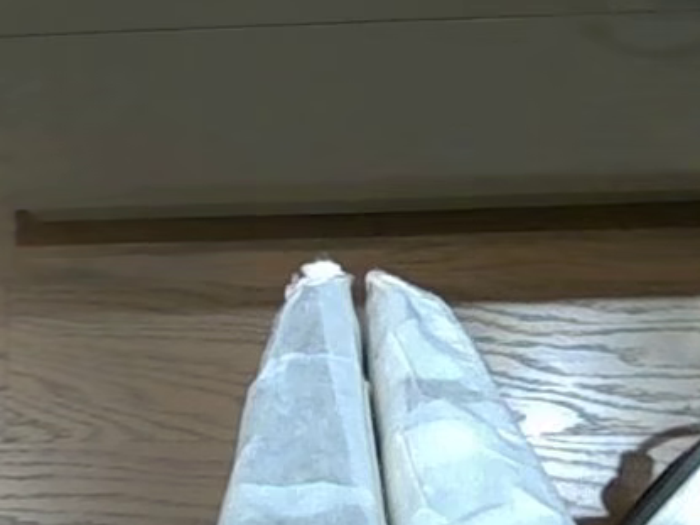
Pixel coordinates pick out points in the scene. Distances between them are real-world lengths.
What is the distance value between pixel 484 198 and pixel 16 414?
40.4 centimetres

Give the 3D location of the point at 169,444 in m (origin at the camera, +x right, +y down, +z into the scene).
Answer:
(-0.143, 0.145, 0.856)

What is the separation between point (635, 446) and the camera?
34.28 inches

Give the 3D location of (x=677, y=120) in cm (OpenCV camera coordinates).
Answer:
(20.5, -8.7, 72.3)

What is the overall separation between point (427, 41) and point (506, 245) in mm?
326

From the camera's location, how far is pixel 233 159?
75.6cm

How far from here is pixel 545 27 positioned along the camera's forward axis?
0.613 meters

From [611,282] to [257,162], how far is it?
321 millimetres

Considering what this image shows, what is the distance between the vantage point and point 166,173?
77.9 cm

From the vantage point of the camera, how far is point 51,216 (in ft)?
2.922

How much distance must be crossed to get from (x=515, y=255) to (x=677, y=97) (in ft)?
0.803

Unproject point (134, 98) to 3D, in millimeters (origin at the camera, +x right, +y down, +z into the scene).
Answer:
(-131, -98, 668)

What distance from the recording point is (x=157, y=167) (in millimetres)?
764

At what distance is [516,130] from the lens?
2.422 feet

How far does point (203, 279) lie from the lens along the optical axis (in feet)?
2.950

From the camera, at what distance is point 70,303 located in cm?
89.0
